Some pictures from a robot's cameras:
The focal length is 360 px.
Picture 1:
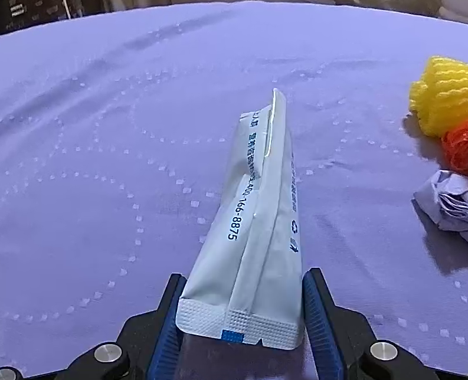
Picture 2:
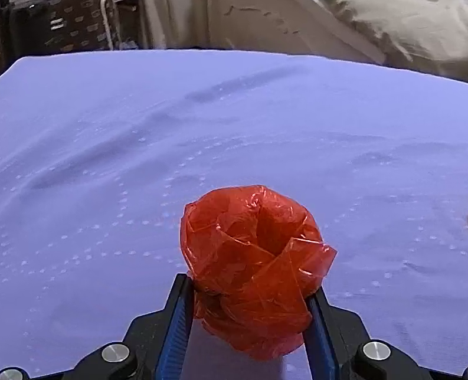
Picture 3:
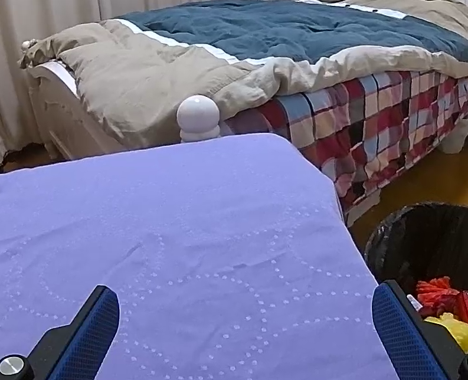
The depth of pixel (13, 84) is 1673 mm.
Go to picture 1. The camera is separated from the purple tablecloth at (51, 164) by 202 mm.
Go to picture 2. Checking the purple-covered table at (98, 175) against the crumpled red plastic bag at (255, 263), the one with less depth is the crumpled red plastic bag.
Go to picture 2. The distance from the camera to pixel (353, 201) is 216 mm.
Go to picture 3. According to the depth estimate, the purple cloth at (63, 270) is 291 mm from the camera.
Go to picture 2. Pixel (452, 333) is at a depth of 146 mm.
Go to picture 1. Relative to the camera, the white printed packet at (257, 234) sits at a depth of 112 mm.
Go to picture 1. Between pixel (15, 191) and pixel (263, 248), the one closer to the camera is pixel (263, 248).
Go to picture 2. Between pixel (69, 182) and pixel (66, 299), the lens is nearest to pixel (66, 299).
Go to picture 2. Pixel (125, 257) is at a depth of 190 mm.
